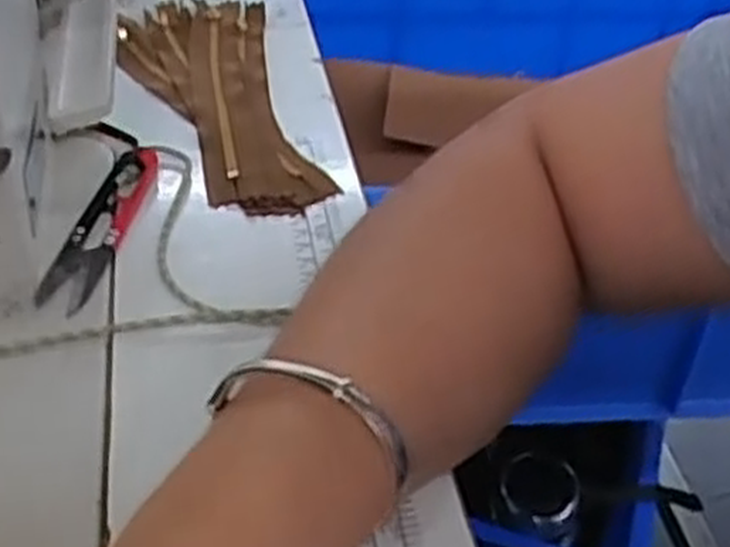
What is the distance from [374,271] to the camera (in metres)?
0.318

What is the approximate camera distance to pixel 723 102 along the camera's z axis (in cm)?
32.0

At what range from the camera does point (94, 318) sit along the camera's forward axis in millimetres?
383

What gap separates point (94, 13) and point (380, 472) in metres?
0.256

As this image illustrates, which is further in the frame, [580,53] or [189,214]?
[580,53]

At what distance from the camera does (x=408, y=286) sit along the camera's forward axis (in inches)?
12.26

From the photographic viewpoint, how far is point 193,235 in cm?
42.8

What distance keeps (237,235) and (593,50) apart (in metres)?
0.529

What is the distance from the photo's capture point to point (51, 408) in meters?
0.347

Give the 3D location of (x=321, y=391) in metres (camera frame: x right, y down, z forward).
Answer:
(-0.012, 0.033, 0.285)

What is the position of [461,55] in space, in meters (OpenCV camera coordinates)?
(0.082, -0.186, 0.875)

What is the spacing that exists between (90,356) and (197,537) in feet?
0.446

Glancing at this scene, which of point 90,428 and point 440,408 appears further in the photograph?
point 90,428

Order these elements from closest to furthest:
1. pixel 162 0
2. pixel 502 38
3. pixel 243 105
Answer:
pixel 243 105 < pixel 162 0 < pixel 502 38

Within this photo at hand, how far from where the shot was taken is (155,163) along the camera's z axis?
1.502 feet

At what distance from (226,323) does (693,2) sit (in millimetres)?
635

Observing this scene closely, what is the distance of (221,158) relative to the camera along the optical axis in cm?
47.6

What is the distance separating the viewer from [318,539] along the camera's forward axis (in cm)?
26.2

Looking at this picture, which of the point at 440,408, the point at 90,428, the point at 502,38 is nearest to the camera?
the point at 440,408

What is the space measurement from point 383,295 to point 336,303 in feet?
0.048

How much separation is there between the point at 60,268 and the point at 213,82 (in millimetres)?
173

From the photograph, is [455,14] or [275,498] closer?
[275,498]

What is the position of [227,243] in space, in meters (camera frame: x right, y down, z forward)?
(-0.058, -0.013, 0.432)
